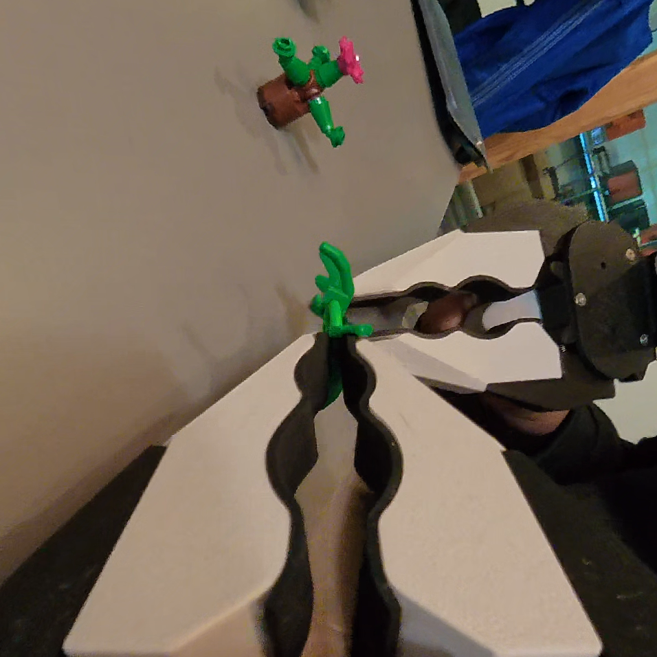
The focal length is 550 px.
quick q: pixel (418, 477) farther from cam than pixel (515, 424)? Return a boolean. false
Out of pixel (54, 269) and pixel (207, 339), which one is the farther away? pixel (207, 339)
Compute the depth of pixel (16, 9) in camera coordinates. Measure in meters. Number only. 0.133
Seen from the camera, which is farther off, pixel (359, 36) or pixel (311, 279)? pixel (359, 36)
